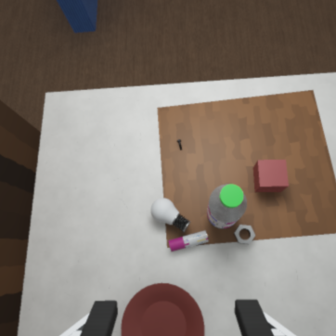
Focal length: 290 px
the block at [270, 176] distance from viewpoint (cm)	51
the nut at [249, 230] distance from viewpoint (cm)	52
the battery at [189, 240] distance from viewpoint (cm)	52
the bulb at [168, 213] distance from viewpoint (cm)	52
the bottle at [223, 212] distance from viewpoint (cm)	41
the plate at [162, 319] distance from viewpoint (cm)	50
